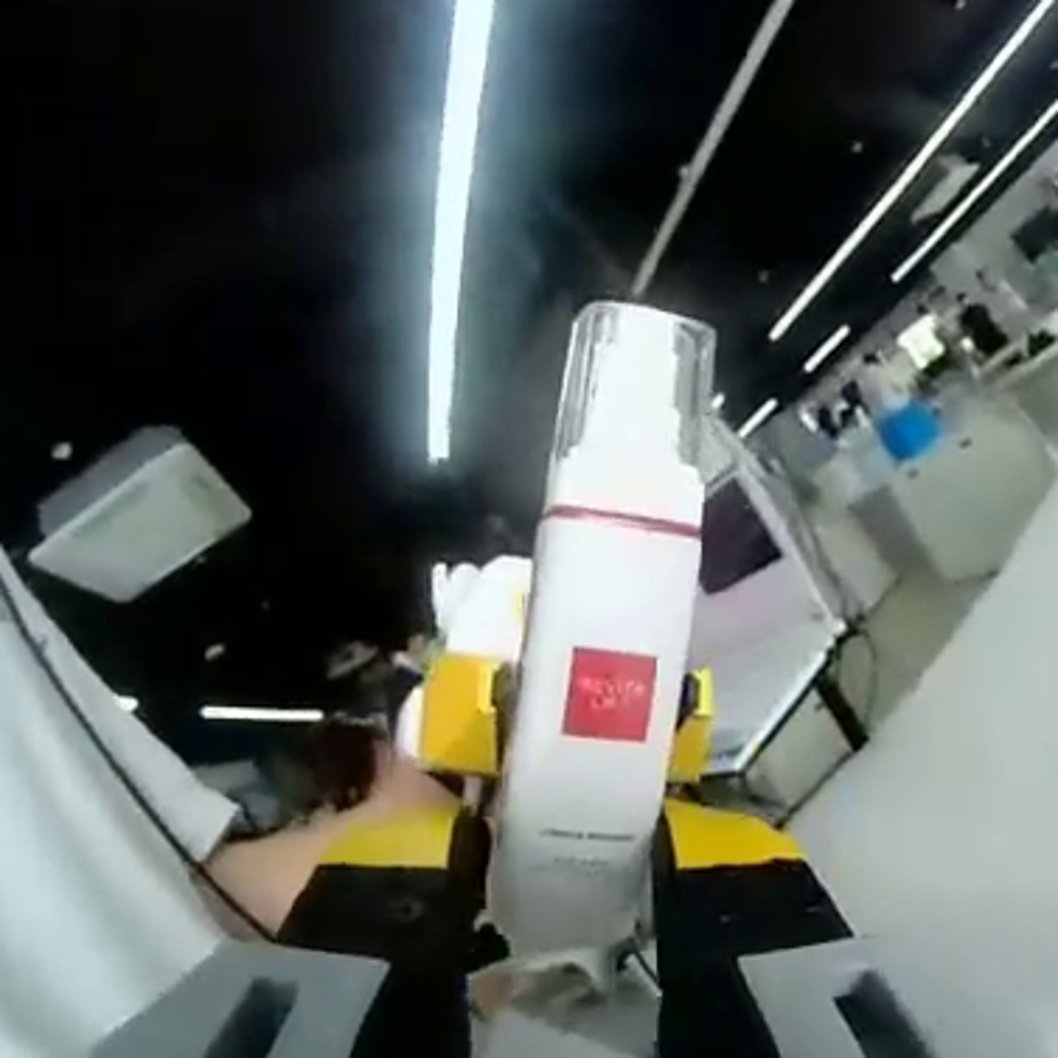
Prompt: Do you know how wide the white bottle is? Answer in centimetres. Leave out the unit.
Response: 2.8

